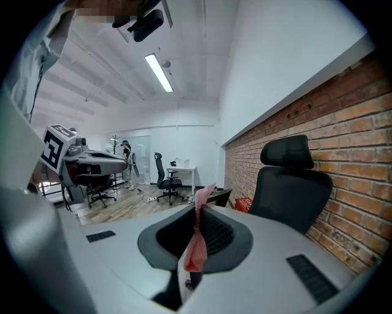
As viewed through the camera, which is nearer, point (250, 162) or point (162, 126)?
point (250, 162)

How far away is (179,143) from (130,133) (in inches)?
94.99

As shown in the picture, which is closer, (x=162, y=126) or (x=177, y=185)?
(x=177, y=185)

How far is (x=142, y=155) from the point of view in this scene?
3.444m

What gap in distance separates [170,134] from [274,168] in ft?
10.617

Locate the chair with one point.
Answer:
(289, 185)

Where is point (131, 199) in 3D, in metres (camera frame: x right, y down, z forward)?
(-1.736, 1.127, 1.989)

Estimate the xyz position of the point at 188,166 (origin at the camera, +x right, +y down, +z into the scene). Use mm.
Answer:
(-294, 293, 2893)

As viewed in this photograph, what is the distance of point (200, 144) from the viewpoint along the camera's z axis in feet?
10.354

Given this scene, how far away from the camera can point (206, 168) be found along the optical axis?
3156mm

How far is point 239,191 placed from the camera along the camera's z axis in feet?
5.019

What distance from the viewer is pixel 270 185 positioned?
0.560 metres

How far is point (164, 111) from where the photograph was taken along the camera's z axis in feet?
10.714

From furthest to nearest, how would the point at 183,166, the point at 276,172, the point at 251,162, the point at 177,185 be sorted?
1. the point at 183,166
2. the point at 177,185
3. the point at 251,162
4. the point at 276,172

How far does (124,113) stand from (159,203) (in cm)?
436.0

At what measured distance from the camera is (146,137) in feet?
11.166

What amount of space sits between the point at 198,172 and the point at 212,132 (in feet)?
4.828

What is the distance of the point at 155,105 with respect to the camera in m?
3.293
